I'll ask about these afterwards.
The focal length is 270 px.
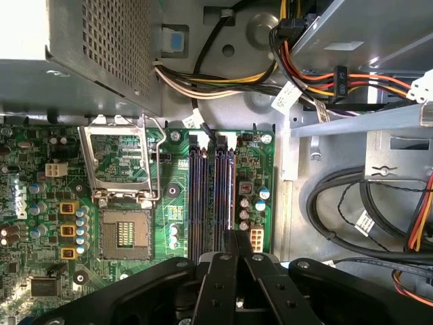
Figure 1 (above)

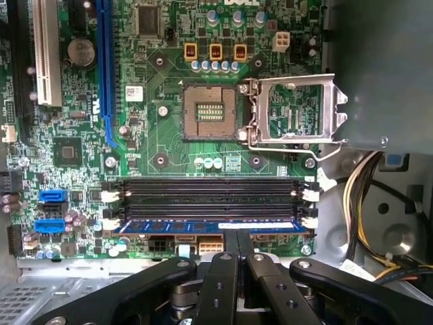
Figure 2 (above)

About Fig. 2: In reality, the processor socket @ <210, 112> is 4.0cm wide.
